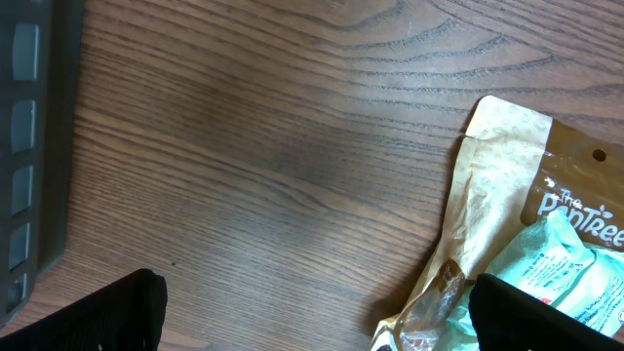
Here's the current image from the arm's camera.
how far from the snack bag near (536, 169) are the gripper tips right now
Report lengths in inches. -> approximately 6.6 inches
